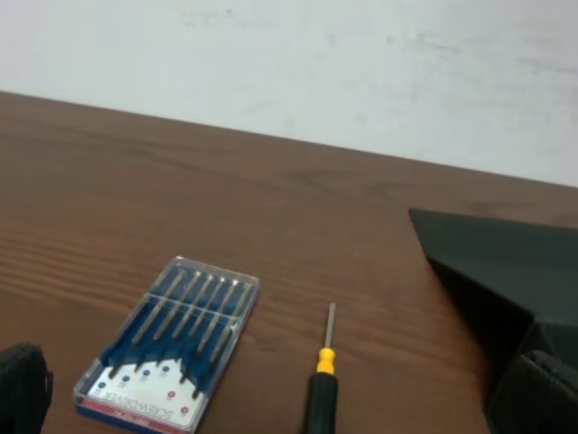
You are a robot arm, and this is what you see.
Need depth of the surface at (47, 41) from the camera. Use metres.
That's 0.593 metres.
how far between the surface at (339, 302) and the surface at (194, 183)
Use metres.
Just about 0.210 metres.
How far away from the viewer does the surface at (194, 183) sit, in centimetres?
Close to 49.4 centimetres.
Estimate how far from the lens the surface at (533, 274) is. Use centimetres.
39.6 centimetres, roughly.
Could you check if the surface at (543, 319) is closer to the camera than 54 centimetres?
yes
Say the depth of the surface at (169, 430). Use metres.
Approximately 0.261 metres.
